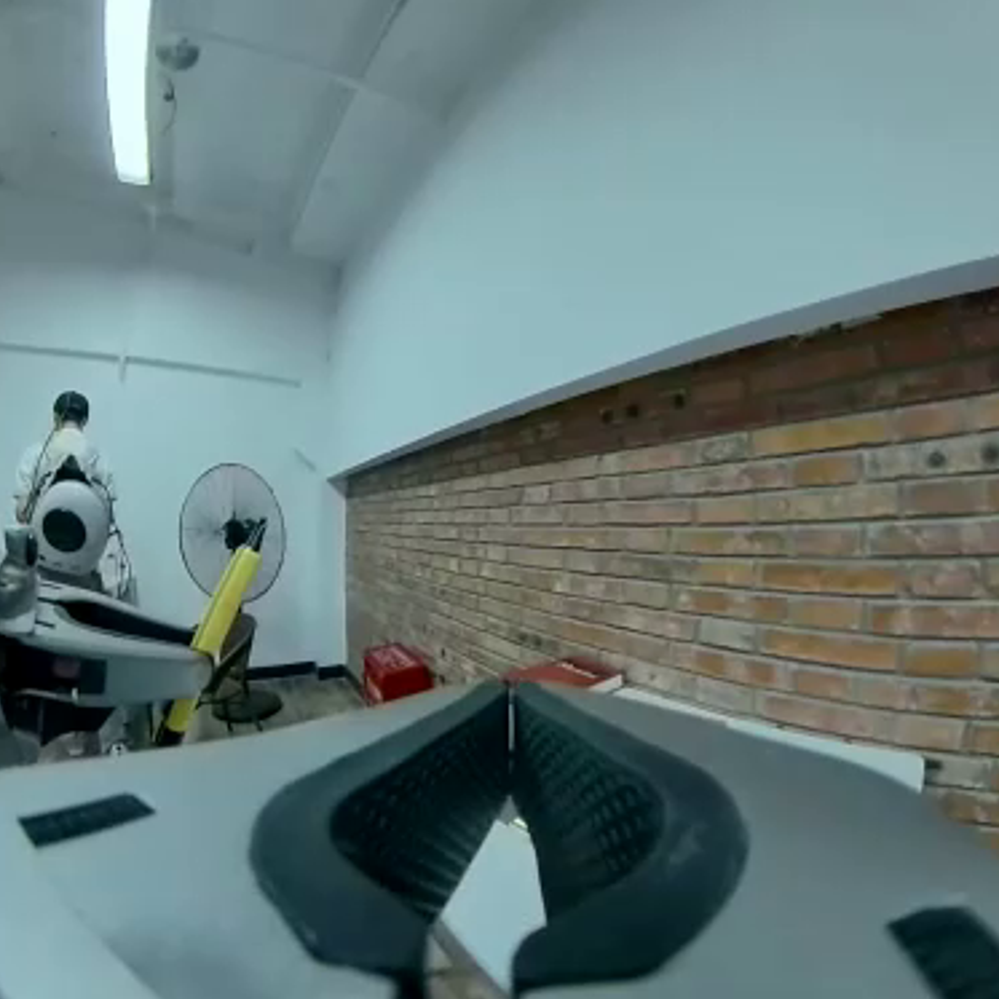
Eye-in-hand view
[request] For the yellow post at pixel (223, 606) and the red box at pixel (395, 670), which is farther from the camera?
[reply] red box
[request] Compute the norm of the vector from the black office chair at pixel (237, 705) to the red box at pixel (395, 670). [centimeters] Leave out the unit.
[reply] 108.8
